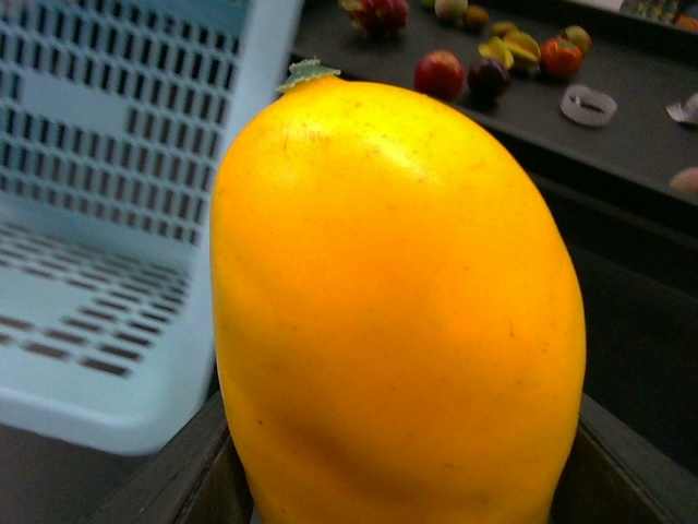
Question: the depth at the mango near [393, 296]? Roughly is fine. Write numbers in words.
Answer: Six centimetres.

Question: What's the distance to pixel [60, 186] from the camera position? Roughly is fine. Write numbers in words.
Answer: Thirty-six centimetres.

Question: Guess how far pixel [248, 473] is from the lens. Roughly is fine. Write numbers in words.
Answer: Seven centimetres.

